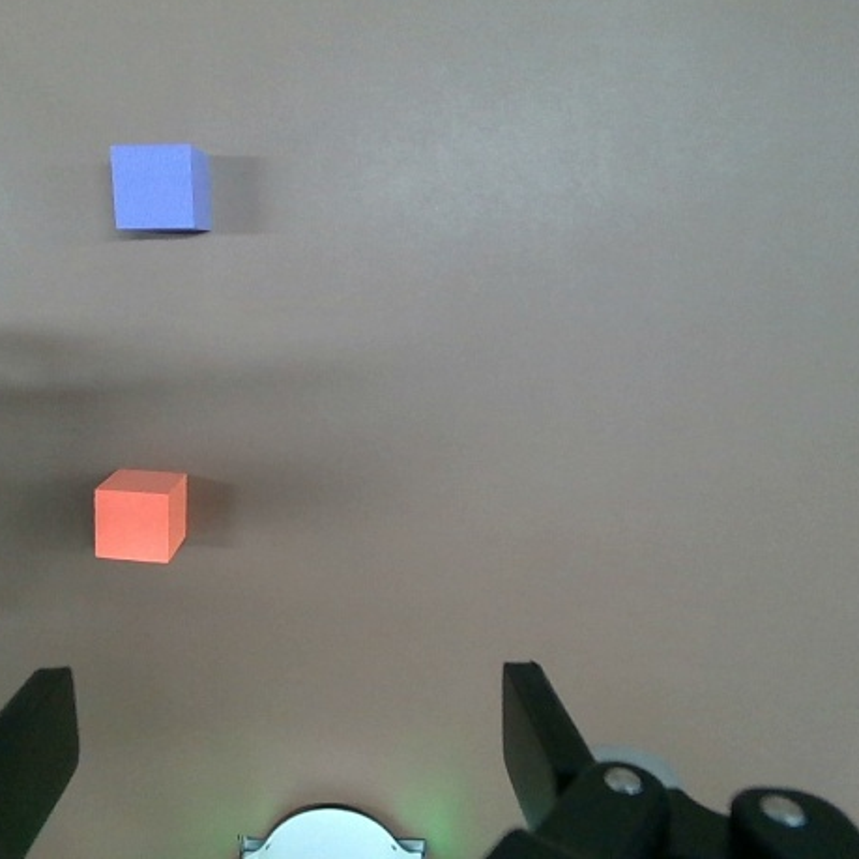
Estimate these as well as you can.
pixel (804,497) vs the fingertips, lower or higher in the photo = higher
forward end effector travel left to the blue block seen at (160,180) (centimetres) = 39
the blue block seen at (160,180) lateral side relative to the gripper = left
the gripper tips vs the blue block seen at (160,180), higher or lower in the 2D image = lower
